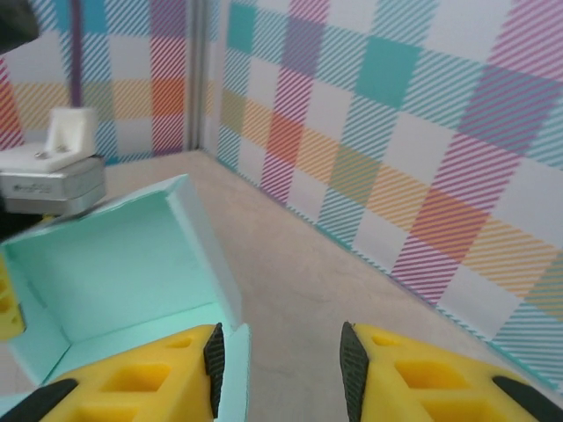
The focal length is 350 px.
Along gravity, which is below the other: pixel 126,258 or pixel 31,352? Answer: Pixel 31,352 is lower.
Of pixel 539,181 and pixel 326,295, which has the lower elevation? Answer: Pixel 326,295 is lower.
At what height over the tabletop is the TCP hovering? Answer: I'd estimate 29.2 cm.
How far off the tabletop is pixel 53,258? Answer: Its height is 19.2 cm.
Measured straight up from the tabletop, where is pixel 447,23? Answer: Its height is 37.5 cm.
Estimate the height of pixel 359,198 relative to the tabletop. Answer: It's 8.9 cm up.
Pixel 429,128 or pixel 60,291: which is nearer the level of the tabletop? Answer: Pixel 60,291 is lower.
